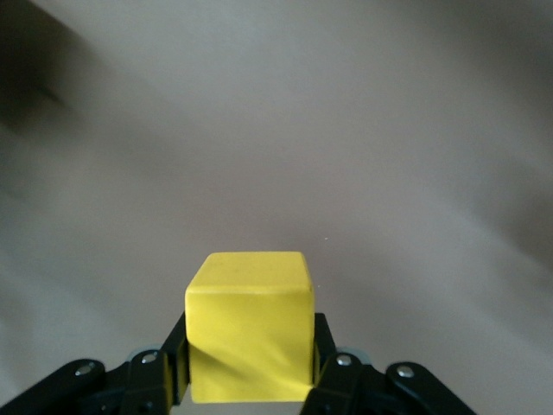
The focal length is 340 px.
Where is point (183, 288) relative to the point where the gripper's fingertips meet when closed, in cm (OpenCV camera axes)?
(-14.1, 6.7, 37.0)

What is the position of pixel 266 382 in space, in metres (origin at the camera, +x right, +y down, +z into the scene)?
(-0.005, 0.071, 0.136)

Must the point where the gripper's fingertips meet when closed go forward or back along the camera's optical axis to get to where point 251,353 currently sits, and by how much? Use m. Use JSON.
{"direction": "back", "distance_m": 0.030}

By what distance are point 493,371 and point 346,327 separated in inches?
9.43

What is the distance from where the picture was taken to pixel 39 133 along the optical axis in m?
0.500

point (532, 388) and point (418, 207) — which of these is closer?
point (418, 207)

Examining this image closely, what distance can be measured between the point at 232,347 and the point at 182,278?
422mm

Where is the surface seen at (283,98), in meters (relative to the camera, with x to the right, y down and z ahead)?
(0.007, -0.151, 0.459)

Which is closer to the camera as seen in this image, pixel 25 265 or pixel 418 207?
pixel 418 207

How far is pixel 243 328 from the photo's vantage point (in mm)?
133

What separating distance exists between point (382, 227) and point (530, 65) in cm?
27.8

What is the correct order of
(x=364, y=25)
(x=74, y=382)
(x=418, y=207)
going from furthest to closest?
1. (x=418, y=207)
2. (x=364, y=25)
3. (x=74, y=382)

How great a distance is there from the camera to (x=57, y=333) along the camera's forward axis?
57.4 centimetres

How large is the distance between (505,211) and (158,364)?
50.4 centimetres

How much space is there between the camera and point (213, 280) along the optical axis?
0.139 meters

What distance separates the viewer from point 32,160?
1.673 feet

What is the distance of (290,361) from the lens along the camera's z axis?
5.29 inches

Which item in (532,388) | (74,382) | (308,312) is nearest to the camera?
(74,382)

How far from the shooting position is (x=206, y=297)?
131 mm

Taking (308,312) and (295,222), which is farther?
(295,222)

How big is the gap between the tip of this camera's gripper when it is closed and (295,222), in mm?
335

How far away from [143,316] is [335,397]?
0.533 meters

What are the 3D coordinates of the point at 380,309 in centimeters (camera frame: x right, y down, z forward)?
(15.6, 15.5, 51.1)

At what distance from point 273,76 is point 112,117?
24.2 cm

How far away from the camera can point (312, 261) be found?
504 mm

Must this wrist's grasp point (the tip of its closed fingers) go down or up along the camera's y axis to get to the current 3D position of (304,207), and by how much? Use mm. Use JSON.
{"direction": "up", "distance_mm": 62}

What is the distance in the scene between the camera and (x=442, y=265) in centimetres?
48.8
